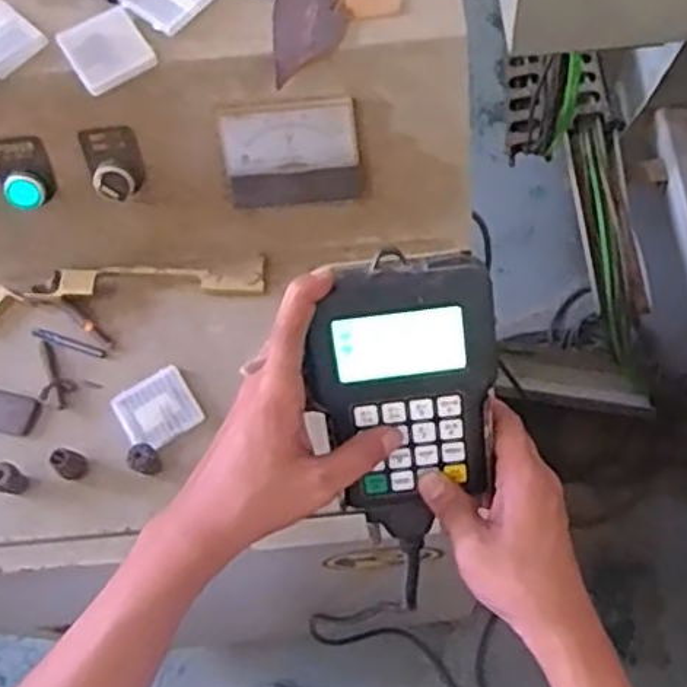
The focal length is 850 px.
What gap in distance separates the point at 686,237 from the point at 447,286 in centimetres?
114.1

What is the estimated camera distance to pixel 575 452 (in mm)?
1613

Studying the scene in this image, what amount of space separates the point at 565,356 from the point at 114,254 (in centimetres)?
109.4

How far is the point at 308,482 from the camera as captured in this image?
1.527 ft

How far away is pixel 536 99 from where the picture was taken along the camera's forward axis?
1456 mm

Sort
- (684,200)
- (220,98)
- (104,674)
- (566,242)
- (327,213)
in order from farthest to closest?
(566,242) → (684,200) → (327,213) → (220,98) → (104,674)

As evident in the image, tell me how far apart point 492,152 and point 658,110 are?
0.393m

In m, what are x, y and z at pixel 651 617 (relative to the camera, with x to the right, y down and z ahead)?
(0.533, 0.473, 1.455)

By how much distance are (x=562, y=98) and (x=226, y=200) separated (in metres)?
0.869

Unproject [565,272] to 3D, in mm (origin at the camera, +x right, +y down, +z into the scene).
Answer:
(446, -144, 1681)

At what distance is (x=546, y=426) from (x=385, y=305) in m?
1.123

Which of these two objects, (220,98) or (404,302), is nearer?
(404,302)

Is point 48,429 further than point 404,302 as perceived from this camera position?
Yes

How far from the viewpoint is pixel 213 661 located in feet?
4.861

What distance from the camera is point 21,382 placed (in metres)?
0.711

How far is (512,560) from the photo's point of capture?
0.461 m

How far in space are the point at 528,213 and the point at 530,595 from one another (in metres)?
1.397

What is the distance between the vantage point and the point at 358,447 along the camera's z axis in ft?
1.573

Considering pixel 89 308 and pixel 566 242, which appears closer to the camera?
pixel 89 308

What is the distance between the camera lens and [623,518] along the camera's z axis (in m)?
1.540

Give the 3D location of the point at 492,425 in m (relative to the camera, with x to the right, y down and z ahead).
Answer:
(0.089, 0.048, 0.502)

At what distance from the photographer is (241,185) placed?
657mm

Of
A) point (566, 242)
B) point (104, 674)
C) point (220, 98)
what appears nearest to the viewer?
point (104, 674)
